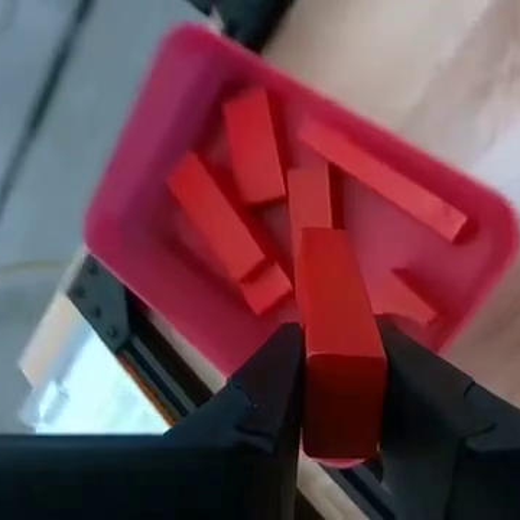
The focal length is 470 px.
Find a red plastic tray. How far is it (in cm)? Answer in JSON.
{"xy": [140, 239], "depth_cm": 27.0}
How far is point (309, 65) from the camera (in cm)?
25.7
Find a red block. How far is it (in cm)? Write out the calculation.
Position in the image: (416, 201)
Endpoints: (302, 124), (459, 229)
Span in the image = √((459 − 302)² + (229 − 124)²) = 189 px
True span ≈ 8.9 cm
Depth = focal length × true span / span in the image = 470 × 8.9 / 189 = 22.1 cm
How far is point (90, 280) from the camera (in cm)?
30.6
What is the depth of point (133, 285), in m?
0.23
